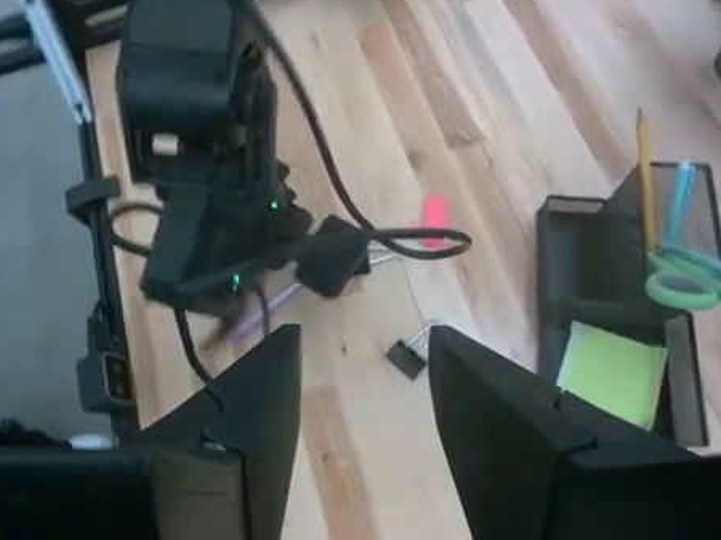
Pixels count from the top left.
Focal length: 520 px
**Question:** If I wanted my jaws lined up with the green-handled scissors, how far would I slide sideways?
A: 226 mm right B: 226 mm left
**Answer:** A: 226 mm right

**Question:** If I wanted my jaws lined up with the yellow pencil, how far would I slide sideways?
A: 241 mm right B: 241 mm left
**Answer:** A: 241 mm right

**Question:** What's the approach distance from the fingertips to the green-handled scissors?
A: 87 mm B: 204 mm C: 134 mm D: 313 mm
**Answer:** B: 204 mm

**Question:** What's the camera depth reading for the yellow pencil?
A: 185 mm B: 392 mm C: 87 mm D: 832 mm
**Answer:** B: 392 mm

